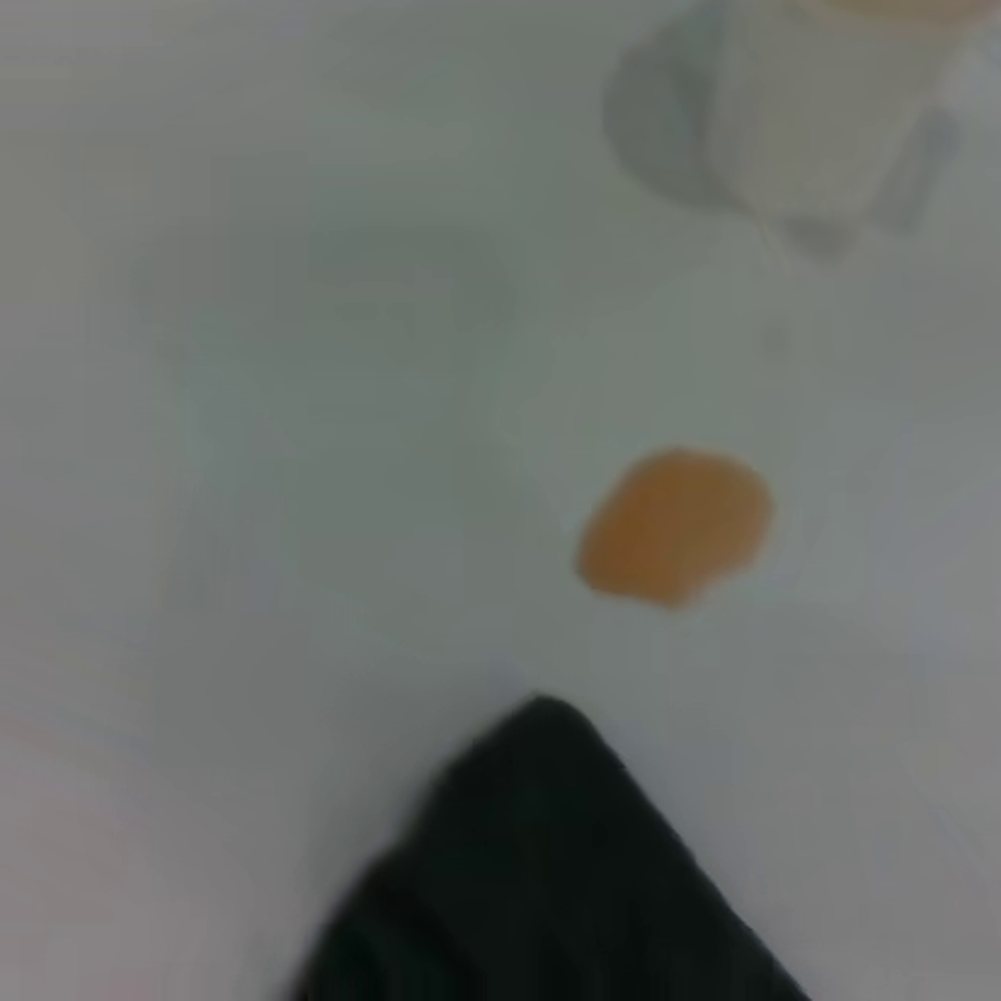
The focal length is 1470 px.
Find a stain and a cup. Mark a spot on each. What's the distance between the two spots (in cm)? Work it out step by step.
Stain: pixel (670, 524), depth ≈ 36.6 cm
Cup: pixel (851, 42), depth ≈ 36.3 cm
Difference in the image plane ≈ 12.6 cm
Depth difference = 36.6 - 36.3 = 0.3 cm
Straight-line distance = √(difference in the image plane² + depth difference²) = √(12.6² + 0.3²) = 12.6 cm
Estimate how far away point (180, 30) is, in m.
0.443
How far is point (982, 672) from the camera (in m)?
0.356
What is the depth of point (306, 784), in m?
0.313
